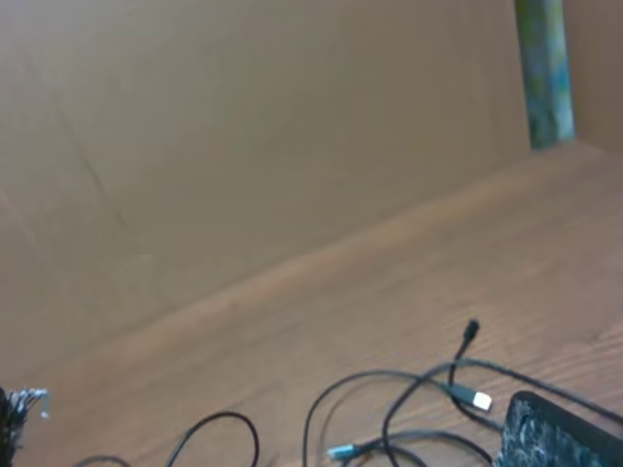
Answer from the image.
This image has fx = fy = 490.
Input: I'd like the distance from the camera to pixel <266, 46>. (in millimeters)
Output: About 685 mm.
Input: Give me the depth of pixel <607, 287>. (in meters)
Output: It's roughly 0.572 m from the lens.
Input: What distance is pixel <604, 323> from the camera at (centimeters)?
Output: It's about 53.4 cm away.
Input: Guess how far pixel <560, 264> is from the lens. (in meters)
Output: Roughly 0.625 m from the viewpoint.
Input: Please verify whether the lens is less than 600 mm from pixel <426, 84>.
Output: no
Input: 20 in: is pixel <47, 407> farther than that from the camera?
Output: yes
